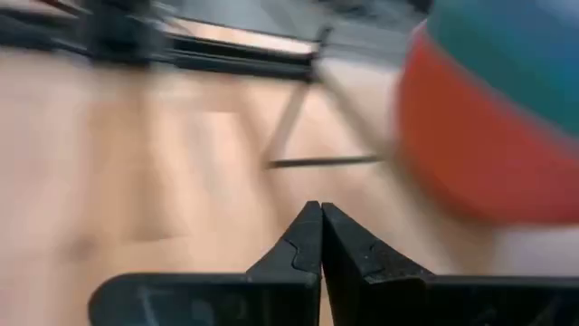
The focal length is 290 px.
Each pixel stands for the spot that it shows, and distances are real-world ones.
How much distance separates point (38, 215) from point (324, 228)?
279 millimetres

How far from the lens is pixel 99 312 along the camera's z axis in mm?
34

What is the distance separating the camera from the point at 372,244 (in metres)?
0.07

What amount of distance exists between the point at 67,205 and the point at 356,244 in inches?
11.35

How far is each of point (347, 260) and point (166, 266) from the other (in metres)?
0.22

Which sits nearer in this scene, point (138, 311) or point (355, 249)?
point (138, 311)

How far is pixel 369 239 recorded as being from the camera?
7.4 centimetres

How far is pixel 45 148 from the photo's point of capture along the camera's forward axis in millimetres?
292

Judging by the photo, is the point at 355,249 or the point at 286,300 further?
the point at 355,249

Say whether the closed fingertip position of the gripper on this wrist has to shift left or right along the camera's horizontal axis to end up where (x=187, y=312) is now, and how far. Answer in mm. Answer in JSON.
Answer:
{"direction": "left", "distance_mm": 23}

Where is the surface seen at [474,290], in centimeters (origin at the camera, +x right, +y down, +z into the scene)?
(2.1, 1.5, 3.4)

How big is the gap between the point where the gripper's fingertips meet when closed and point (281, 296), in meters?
0.08

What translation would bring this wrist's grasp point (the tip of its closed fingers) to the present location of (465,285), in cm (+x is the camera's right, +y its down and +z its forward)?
(0.9, -0.4, -7.5)

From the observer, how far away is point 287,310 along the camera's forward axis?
0.111ft

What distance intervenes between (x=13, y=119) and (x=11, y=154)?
53 mm

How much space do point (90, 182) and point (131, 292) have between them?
304 millimetres

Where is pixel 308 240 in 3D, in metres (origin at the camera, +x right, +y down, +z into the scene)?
(0.003, 0.019, 0.073)

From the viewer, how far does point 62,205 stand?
0.26 metres

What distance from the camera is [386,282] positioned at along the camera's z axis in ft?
0.17

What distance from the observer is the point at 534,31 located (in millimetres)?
131

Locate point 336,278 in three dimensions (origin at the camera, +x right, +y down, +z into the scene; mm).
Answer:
(11, 31, 79)

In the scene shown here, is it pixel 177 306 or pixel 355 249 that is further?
pixel 355 249

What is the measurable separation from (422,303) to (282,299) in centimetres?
1.9

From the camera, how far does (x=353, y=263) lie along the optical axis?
6.3 cm
